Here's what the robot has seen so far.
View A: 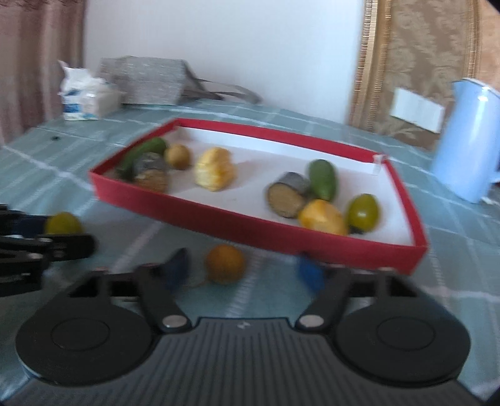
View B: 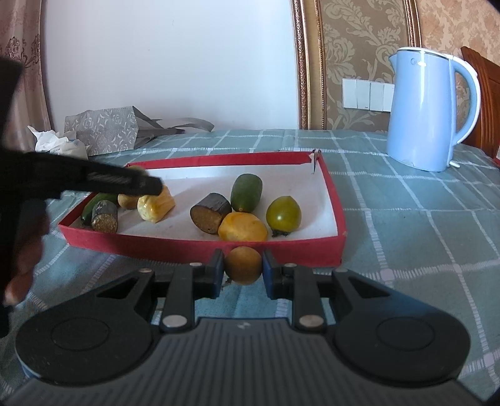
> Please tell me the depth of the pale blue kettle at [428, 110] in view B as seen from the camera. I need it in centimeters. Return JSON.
{"value_cm": 30.5}
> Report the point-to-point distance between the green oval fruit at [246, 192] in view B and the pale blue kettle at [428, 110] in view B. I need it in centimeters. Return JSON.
{"value_cm": 37.8}
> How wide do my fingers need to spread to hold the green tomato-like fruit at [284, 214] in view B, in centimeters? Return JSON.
{"value_cm": 3.5}
